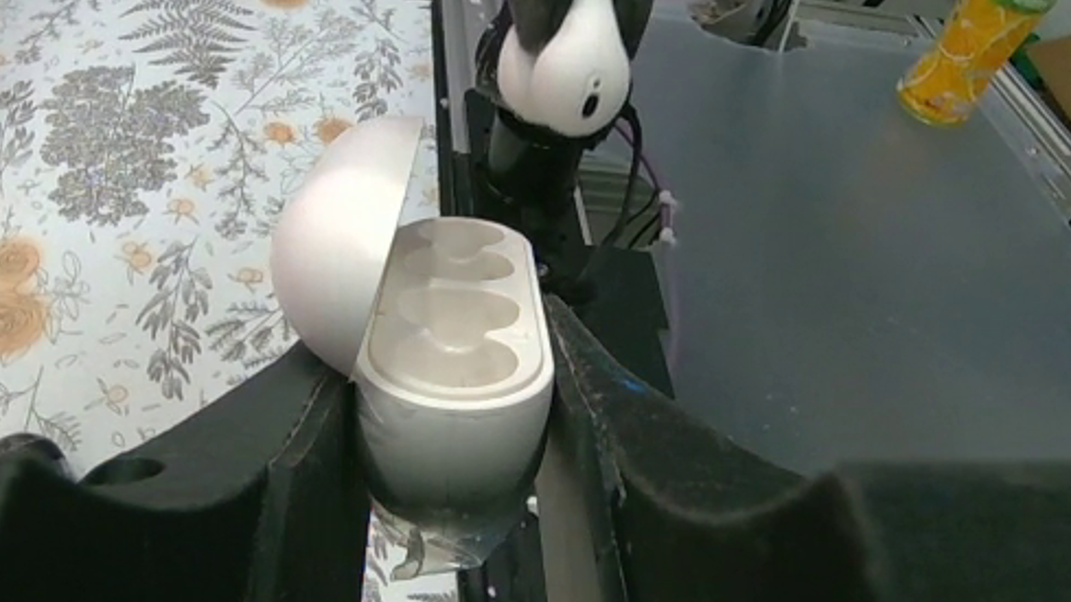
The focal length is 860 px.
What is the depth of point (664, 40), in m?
0.77
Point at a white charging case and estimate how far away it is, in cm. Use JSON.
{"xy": [423, 311], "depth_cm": 10.9}
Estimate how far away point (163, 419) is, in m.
0.42
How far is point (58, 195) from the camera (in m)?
0.51
